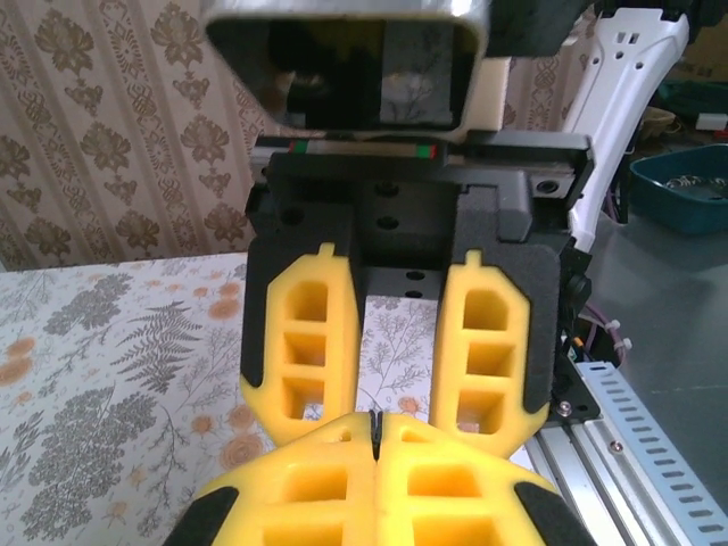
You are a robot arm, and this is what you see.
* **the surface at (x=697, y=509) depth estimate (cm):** 35
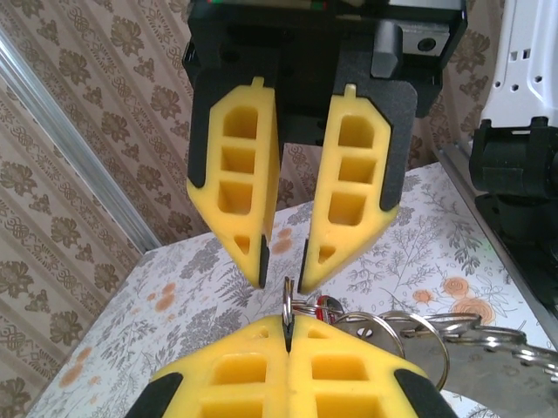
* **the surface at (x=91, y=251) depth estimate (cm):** 76
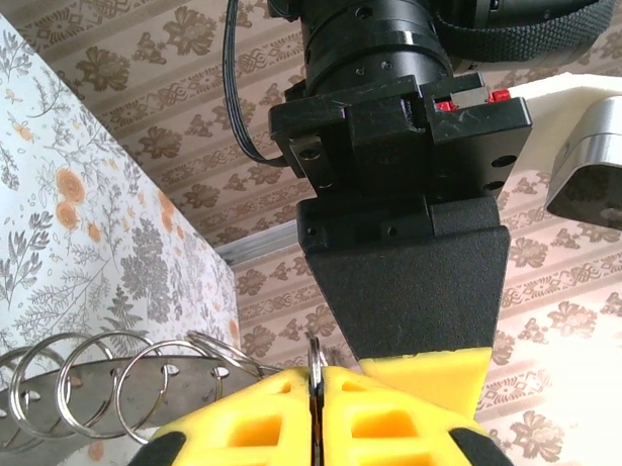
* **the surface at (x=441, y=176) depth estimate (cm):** 11
